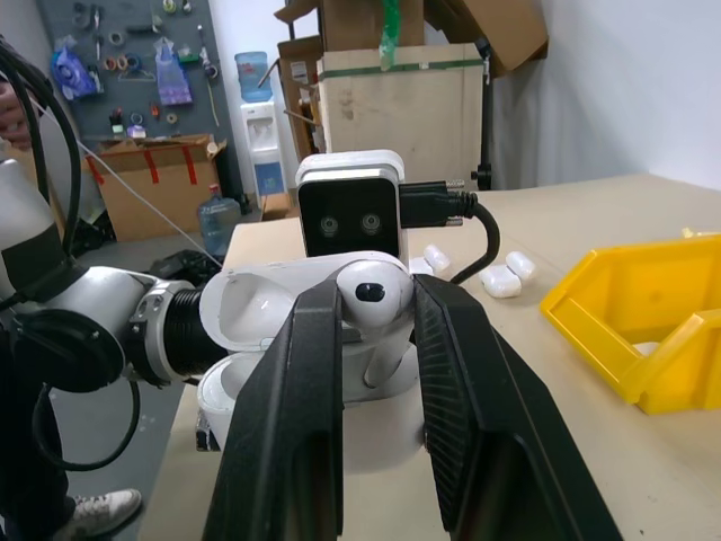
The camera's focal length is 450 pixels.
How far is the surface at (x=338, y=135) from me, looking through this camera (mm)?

1077 millimeters

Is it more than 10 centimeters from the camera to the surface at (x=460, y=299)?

no

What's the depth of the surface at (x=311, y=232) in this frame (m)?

0.185 meters

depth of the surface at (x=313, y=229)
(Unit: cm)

18.4 centimeters

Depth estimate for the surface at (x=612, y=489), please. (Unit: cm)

24.2 centimeters

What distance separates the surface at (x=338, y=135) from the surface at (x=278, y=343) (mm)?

1061 millimeters

